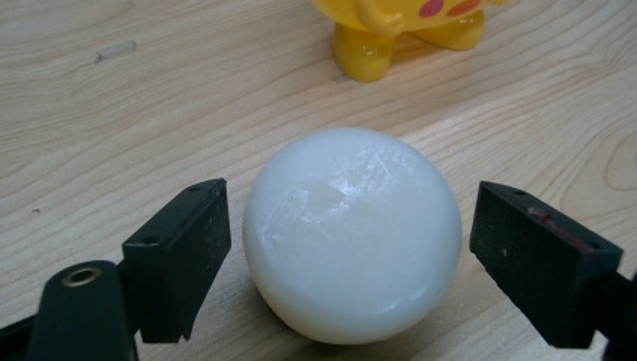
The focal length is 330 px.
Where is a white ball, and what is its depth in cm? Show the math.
Pixel: (352, 235)
Endpoints: (244, 236), (460, 236)
Size in pixels = 460 - 244 = 216 px
Physical size ≈ 6.1 cm
Distance = focal length · physical size / size in pixels = 330 · 6.1 / 216 = 9.3 cm
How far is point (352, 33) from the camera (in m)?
0.156
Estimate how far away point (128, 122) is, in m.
0.151
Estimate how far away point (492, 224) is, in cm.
8.5
